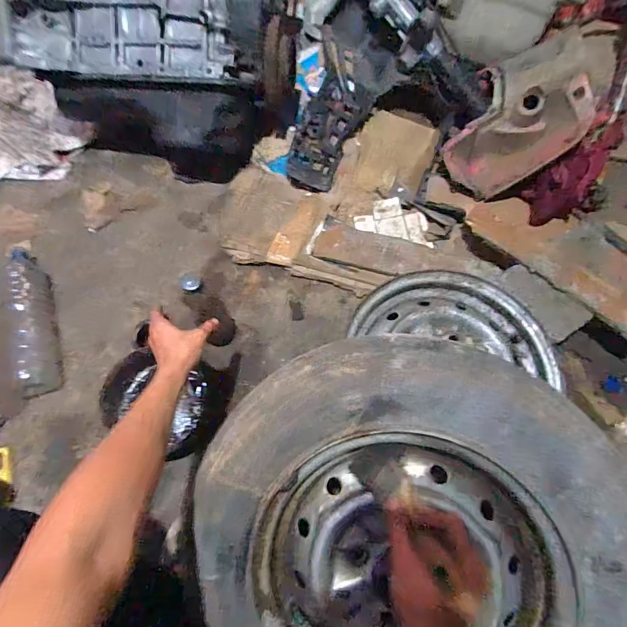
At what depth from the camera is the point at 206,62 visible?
29.09 inches

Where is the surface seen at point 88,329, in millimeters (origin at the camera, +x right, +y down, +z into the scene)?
(-467, 33, 771)

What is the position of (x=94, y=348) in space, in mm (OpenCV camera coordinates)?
(-449, 71, 764)

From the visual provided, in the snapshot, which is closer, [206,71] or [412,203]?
[206,71]

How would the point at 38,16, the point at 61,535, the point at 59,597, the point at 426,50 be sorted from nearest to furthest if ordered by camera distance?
the point at 59,597 → the point at 61,535 → the point at 38,16 → the point at 426,50

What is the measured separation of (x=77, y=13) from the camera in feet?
2.40

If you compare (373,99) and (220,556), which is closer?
(220,556)

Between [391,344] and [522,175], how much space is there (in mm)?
671

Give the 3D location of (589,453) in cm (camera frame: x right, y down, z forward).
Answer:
(28.8, 14.7, 41.6)

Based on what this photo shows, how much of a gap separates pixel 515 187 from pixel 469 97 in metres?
0.23

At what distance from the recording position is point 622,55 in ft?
2.83

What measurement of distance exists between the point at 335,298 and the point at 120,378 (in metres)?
0.45

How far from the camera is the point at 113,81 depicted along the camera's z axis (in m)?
0.79

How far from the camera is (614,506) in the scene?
41.4 cm

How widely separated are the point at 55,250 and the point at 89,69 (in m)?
0.38

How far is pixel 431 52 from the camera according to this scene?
89.5cm

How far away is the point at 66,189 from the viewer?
0.92m

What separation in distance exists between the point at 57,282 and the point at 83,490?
0.65 metres

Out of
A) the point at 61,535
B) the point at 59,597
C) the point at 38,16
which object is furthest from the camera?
the point at 38,16

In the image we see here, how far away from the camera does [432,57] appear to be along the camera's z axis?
903mm

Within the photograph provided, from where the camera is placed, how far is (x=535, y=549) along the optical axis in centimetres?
43.9

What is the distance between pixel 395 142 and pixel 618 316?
1.967 ft

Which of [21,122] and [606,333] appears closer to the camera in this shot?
[606,333]
